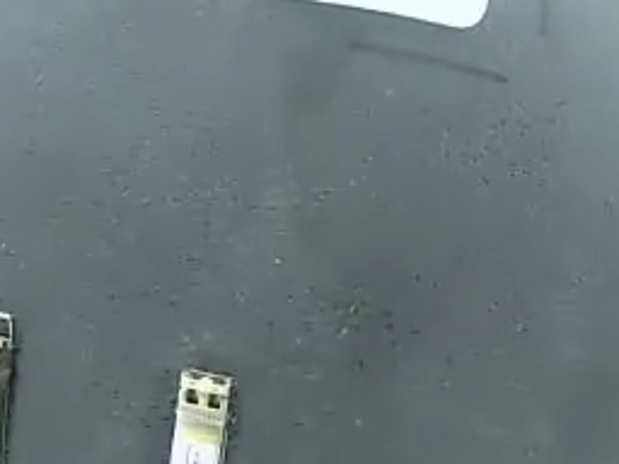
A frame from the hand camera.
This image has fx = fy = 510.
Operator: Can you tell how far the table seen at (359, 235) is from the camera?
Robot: 14.7 cm, roughly.
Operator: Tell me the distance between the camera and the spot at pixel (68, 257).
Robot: Its depth is about 14.8 cm.
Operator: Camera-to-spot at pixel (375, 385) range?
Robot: It's about 13.8 cm away.
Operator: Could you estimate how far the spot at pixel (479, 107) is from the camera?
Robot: 15.6 cm.
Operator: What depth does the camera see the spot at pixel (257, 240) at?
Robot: About 14.8 cm.
